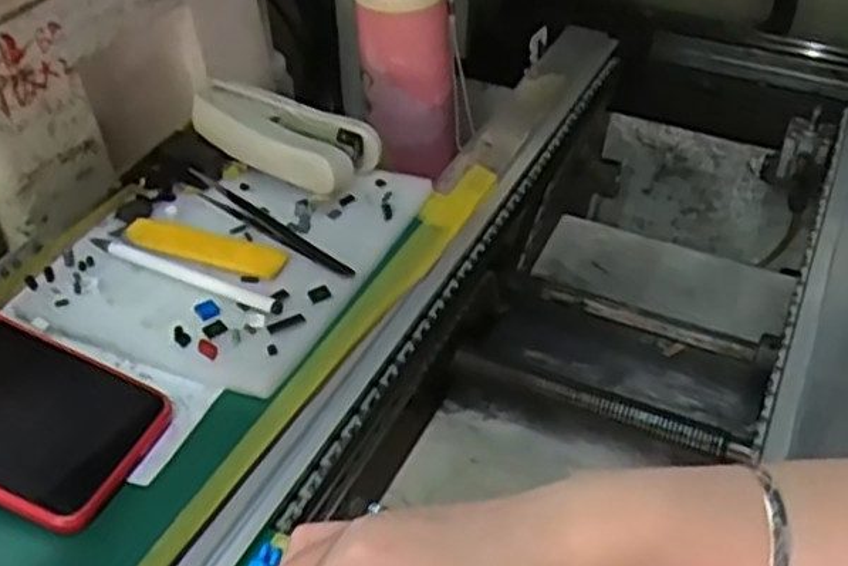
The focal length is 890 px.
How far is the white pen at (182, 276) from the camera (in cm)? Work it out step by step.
Opposite edges: (106, 244), (281, 310)
Physical size parallel to the image plane ~ 10.0 cm
Size in pixels = sqrt((281 - 106)**2 + (310 - 244)**2) = 187 px
Distance = focal length * physical size / size in pixels = 890 * 10.0 / 187 = 47.6 cm
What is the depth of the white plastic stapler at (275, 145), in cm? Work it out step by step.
Opposite edges: (192, 105), (376, 166)
Physical size parallel to the image plane ~ 11.8 cm
Size in pixels = sqrt((376 - 192)**2 + (166 - 105)**2) = 194 px
Distance = focal length * physical size / size in pixels = 890 * 11.8 / 194 = 54.1 cm
